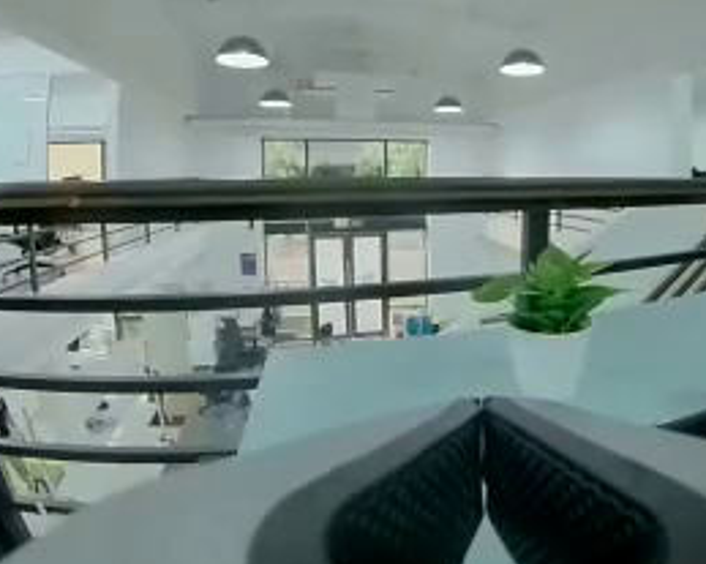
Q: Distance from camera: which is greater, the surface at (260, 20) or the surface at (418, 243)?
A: surface at (418, 243)
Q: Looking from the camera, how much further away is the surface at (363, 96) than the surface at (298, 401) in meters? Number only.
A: 5.27
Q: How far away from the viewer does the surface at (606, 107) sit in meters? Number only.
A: 4.20
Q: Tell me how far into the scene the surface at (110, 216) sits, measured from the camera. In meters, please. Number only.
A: 0.79
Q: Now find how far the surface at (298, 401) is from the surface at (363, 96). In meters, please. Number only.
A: 6.01
